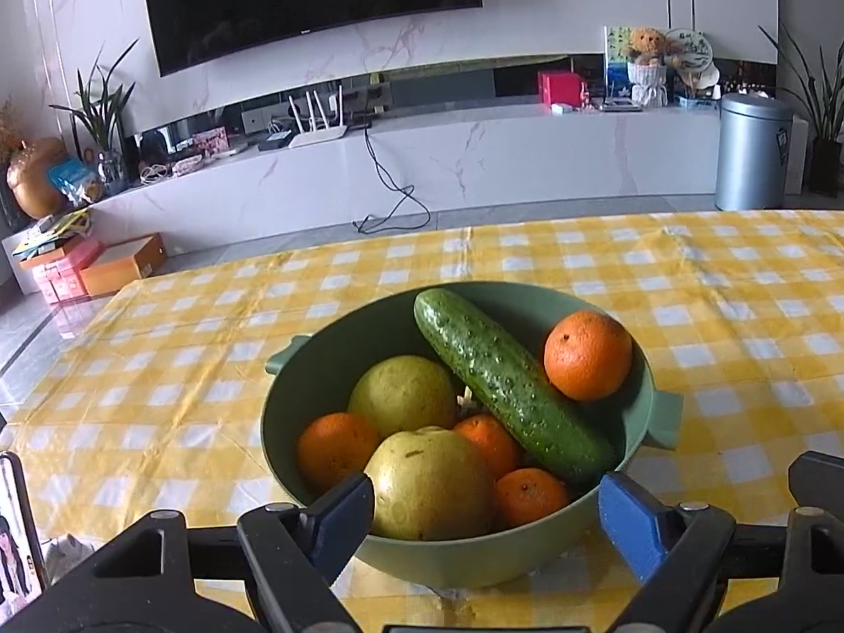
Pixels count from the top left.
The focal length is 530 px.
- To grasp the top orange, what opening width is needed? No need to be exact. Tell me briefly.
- The true width of the top orange is 46 mm.
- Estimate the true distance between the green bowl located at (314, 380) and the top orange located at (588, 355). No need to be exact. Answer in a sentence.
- The green bowl and the top orange are 156 mm apart.
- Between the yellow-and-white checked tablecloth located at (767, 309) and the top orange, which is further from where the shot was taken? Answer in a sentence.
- Looking at the top orange and the yellow-and-white checked tablecloth, the one further back is the yellow-and-white checked tablecloth.
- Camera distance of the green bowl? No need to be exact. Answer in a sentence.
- The distance between the lens and the green bowl is 298 mm.
